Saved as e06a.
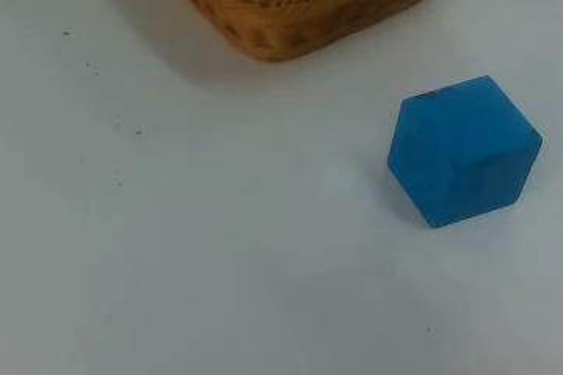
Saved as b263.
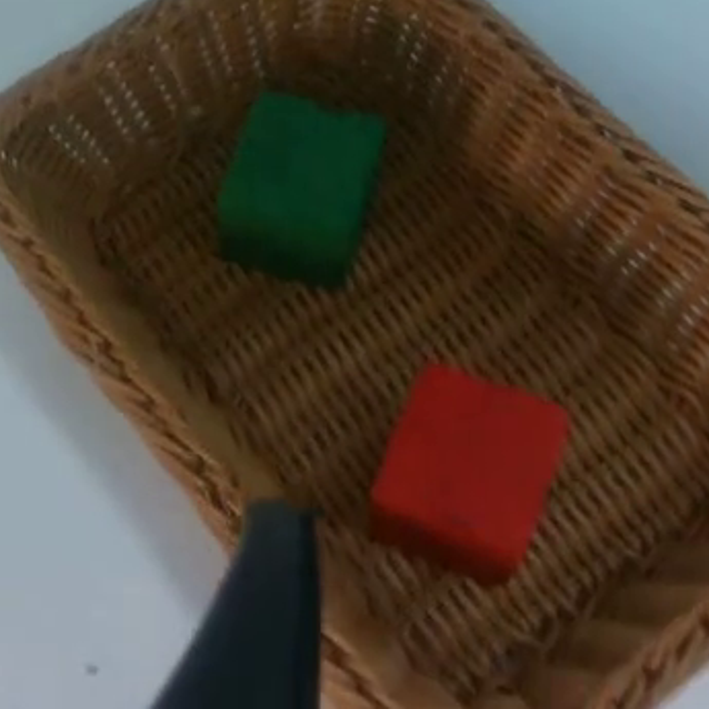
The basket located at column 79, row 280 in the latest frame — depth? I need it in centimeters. Approx. 43.3 centimeters.
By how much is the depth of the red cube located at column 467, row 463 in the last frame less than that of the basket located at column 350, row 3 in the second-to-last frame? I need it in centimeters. 13.7 centimeters.
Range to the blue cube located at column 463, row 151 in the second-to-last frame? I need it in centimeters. Approx. 46.3 centimeters.
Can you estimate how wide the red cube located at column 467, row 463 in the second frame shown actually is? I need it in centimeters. Approx. 4.9 centimeters.
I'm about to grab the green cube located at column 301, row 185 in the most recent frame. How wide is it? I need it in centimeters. Approx. 5.2 centimeters.
